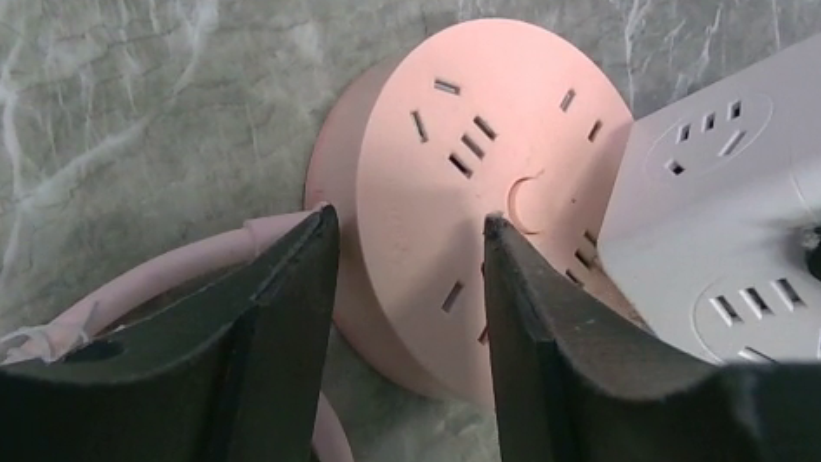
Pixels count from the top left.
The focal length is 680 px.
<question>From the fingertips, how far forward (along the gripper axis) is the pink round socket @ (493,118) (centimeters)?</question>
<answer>around 3.4 cm</answer>
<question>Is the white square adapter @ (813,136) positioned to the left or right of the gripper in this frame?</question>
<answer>right</answer>
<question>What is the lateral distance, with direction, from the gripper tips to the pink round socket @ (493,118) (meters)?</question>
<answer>right by 0.020 m</answer>
